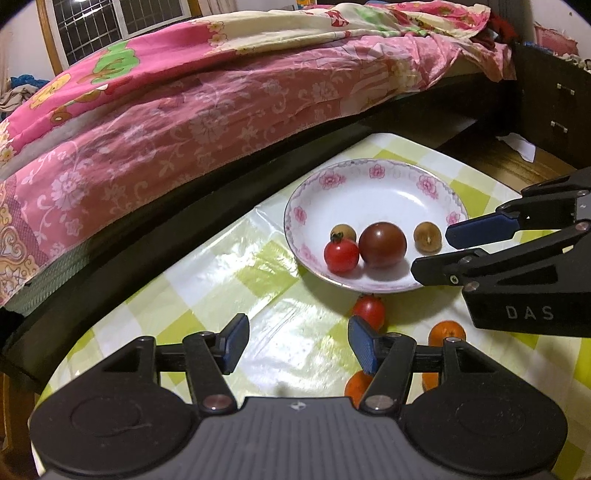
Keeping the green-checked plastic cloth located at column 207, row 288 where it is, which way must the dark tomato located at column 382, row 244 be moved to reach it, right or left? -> left
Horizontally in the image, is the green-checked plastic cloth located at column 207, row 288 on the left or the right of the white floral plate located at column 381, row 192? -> left
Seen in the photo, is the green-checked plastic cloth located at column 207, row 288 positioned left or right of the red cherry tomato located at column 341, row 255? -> left
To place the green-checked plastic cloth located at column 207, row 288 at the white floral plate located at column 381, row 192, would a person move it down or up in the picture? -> up
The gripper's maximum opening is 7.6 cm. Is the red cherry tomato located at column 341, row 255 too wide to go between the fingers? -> No.
